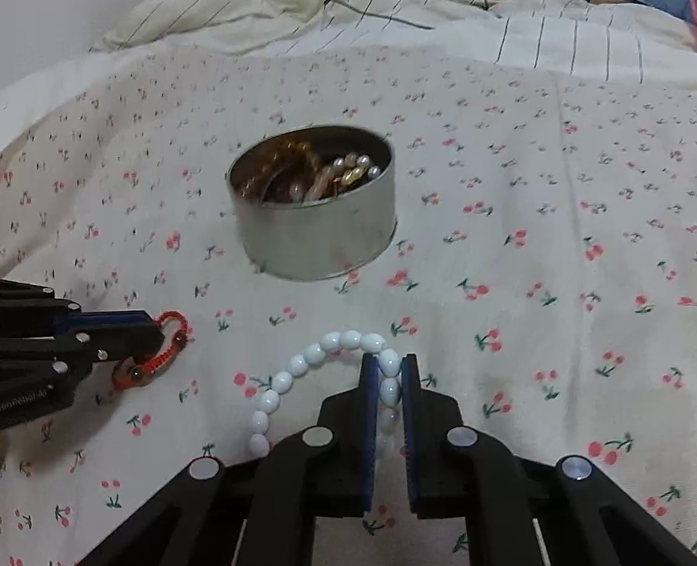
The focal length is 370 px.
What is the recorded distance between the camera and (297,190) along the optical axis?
0.213 meters

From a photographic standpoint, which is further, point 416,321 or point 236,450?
point 416,321

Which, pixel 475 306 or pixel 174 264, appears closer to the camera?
pixel 475 306

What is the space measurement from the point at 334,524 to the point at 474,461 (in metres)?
0.072

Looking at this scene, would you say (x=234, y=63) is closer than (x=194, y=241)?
No

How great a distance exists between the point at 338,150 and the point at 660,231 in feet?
0.684

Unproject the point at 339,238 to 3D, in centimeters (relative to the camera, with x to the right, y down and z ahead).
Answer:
(-0.4, -2.1, 17.8)

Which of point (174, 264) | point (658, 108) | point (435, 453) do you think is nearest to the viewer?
point (435, 453)

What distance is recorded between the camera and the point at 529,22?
15.52 inches

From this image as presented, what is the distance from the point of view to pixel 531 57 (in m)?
0.387

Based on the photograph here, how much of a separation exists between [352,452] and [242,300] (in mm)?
125

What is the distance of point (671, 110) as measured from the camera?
239 millimetres

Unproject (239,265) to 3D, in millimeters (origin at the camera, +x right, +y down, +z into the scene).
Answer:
(-62, -10, 203)

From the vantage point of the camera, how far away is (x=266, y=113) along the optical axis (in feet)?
1.029

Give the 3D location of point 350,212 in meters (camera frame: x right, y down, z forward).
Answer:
(0.001, -0.033, 0.169)

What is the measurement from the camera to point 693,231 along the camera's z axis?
14.9 cm

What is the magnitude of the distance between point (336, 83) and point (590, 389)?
36.6cm

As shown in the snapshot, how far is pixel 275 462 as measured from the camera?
70mm

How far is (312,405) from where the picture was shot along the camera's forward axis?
0.464 ft

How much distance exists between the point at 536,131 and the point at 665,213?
12.6cm

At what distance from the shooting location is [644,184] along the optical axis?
190 mm

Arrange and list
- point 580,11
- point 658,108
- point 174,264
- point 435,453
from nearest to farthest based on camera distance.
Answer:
point 435,453 → point 174,264 → point 658,108 → point 580,11

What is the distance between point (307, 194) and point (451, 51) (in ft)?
1.202
